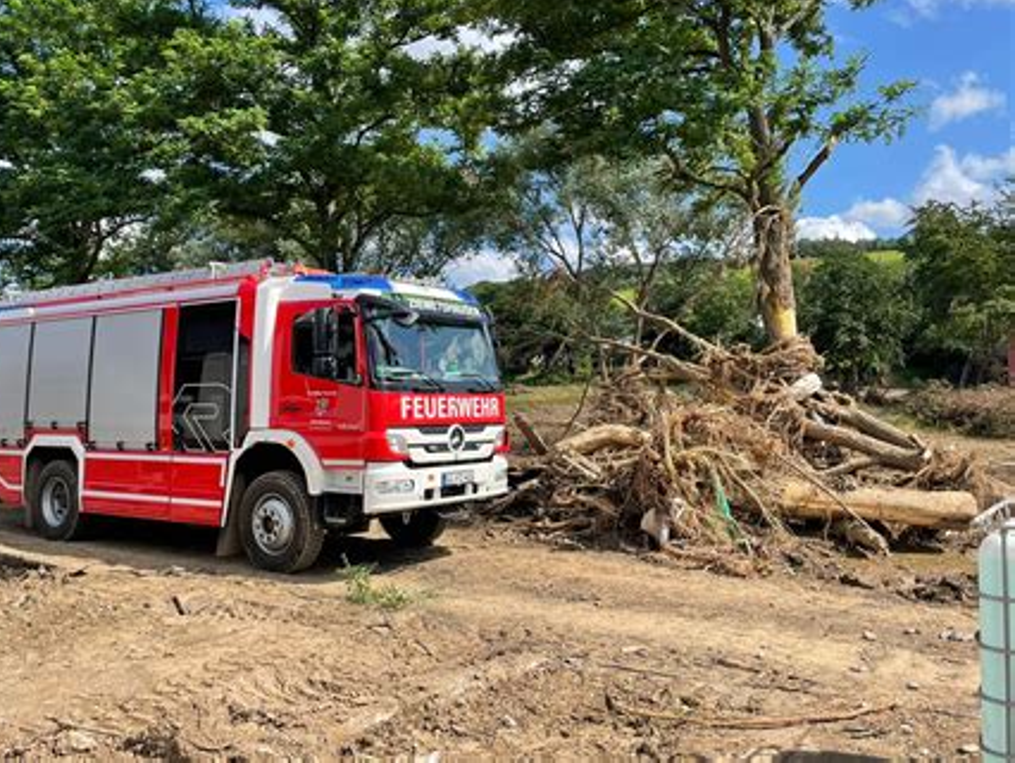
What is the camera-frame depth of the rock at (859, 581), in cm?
979.7
